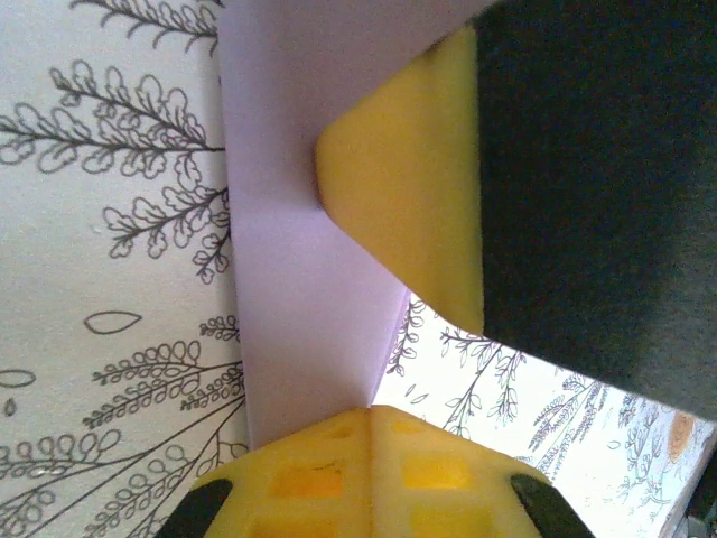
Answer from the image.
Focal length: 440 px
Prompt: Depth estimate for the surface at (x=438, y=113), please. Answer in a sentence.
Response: The surface at (x=438, y=113) is at a depth of 4.6 cm.

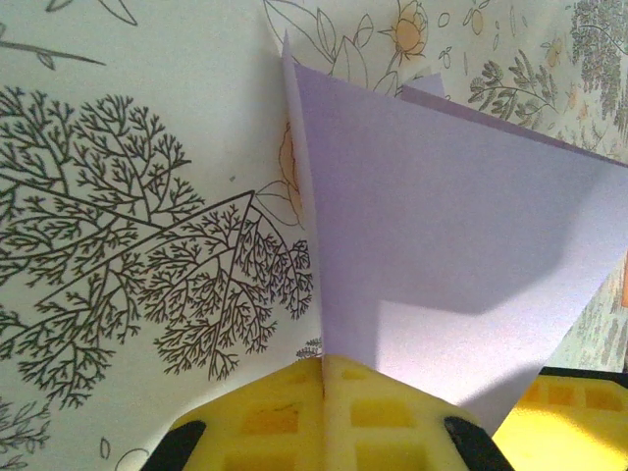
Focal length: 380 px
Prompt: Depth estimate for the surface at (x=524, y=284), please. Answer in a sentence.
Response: The surface at (x=524, y=284) is at a depth of 12.2 cm.

